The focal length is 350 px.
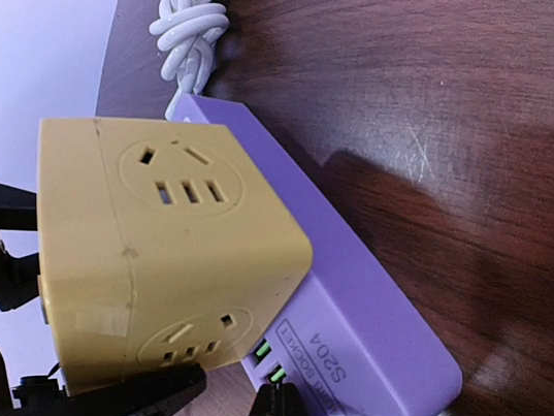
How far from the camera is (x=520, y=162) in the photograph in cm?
7.4

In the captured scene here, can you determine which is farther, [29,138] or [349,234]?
[29,138]

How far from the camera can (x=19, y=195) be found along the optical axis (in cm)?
10.0

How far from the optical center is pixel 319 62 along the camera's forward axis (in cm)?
12.8

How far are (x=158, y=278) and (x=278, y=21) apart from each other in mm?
134

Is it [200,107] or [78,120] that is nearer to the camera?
[78,120]

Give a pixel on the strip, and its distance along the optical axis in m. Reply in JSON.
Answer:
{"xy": [369, 319], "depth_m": 0.083}

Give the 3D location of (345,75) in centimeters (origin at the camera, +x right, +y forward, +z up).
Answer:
(2.5, 11.8, 4.7)

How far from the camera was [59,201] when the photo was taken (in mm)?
60

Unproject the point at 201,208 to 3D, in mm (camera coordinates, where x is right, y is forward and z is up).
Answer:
(-17, 76, 0)

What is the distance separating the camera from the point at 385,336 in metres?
0.08

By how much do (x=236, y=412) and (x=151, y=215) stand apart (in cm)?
14.9

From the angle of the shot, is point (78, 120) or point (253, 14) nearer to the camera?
point (78, 120)

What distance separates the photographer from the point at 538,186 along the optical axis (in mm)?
70

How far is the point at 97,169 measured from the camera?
0.07 metres

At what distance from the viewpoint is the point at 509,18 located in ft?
0.24

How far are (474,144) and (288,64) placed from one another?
0.09 metres

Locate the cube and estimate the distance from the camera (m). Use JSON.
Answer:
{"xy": [153, 247], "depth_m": 0.063}

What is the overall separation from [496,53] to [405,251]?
0.06 m
